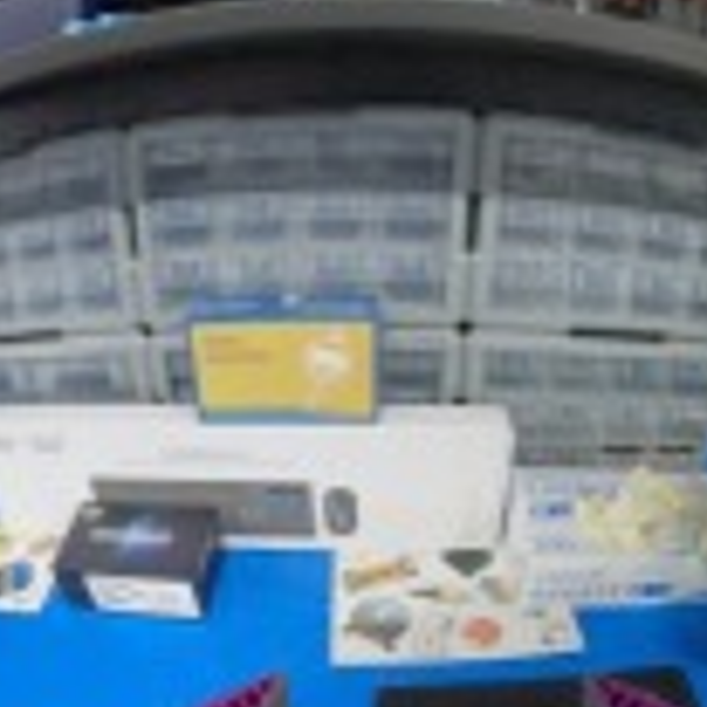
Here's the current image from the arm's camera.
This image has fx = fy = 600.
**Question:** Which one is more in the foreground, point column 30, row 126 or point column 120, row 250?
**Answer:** point column 120, row 250

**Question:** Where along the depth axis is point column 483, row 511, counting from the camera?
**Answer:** around 52.3 cm

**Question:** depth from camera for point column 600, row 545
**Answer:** around 44.9 cm

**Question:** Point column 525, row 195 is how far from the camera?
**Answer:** around 46.7 cm

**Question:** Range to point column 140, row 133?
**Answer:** around 45.8 cm

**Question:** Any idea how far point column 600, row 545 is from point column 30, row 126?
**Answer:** around 76.8 cm

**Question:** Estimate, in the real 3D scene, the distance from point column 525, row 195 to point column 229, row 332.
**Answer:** around 25.9 cm

